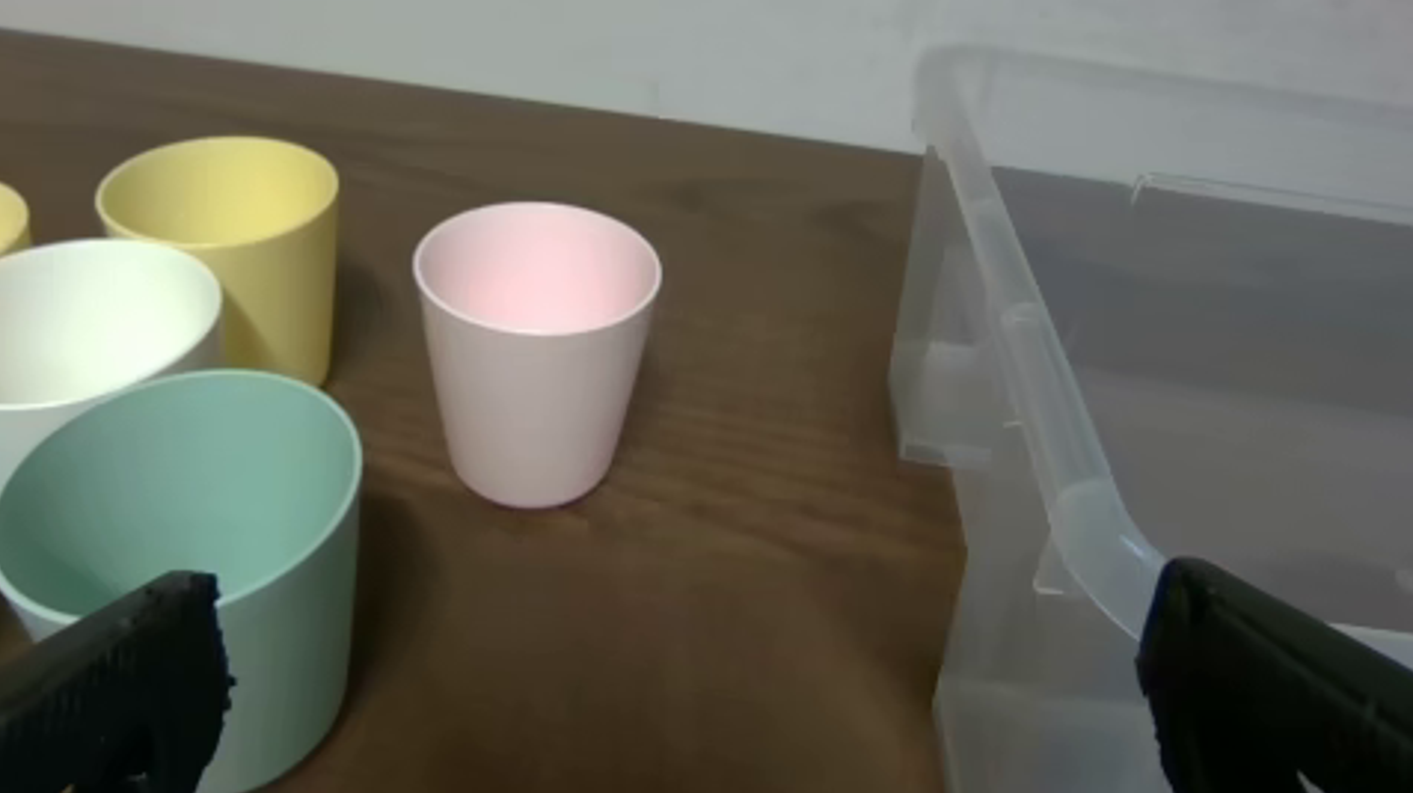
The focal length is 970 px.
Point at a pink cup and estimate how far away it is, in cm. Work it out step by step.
Pixel: (535, 274)
Edges: (526, 203), (578, 498)
Span in the image = √((578 - 526)² + (498 - 203)²) = 300 px
Real span ≈ 10.3 cm
Depth = focal length × real span / span in the image = 970 × 10.3 / 300 = 33.3 cm
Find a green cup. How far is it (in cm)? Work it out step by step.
Pixel: (200, 476)
Edges: (77, 417), (346, 676)
Span in the image = √((346 - 77)² + (676 - 417)²) = 373 px
Real span ≈ 9.4 cm
Depth = focal length × real span / span in the image = 970 × 9.4 / 373 = 24.4 cm
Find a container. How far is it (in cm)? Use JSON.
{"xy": [1248, 360], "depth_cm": 41.9}
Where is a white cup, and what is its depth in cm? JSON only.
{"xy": [75, 319], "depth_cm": 29.2}
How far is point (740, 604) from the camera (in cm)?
30.6
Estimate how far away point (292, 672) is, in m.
0.23
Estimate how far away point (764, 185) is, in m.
0.56
